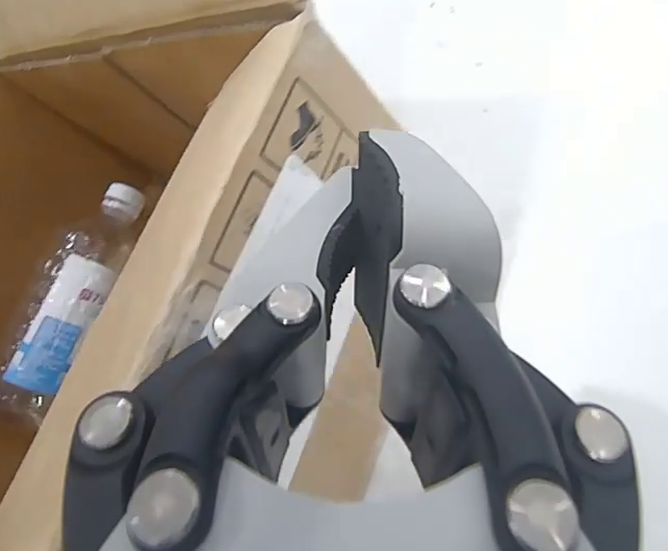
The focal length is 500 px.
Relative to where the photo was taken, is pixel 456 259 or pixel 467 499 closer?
pixel 467 499

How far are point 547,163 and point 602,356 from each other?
10.7 centimetres

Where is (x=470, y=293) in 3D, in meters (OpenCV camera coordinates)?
(0.025, 0.003, 0.096)

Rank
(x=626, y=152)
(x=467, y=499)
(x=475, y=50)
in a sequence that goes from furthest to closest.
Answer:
(x=475, y=50) → (x=626, y=152) → (x=467, y=499)

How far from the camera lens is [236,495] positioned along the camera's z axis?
67 millimetres

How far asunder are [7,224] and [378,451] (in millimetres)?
266

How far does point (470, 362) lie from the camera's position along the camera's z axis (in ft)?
0.253

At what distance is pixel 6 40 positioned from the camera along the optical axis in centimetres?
29.4

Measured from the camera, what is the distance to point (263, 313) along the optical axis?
89 mm

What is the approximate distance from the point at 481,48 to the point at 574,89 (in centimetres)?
7.8

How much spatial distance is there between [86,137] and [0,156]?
0.055 meters

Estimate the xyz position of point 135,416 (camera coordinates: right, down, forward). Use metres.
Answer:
(-0.028, 0.019, 0.076)

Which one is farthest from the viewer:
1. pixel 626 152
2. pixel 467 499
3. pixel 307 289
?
pixel 626 152

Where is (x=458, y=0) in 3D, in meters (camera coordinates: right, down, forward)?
(0.093, -0.208, 0.344)

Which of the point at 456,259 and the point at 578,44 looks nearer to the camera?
the point at 456,259

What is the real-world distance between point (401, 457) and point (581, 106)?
8.32 inches

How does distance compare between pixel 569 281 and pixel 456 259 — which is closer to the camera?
pixel 456 259

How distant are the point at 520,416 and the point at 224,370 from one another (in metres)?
0.043

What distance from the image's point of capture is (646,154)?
24.1cm

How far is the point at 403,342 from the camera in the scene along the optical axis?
0.087 meters

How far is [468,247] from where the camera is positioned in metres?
0.095

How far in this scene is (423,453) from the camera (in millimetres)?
93

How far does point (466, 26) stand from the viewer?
1.089 feet
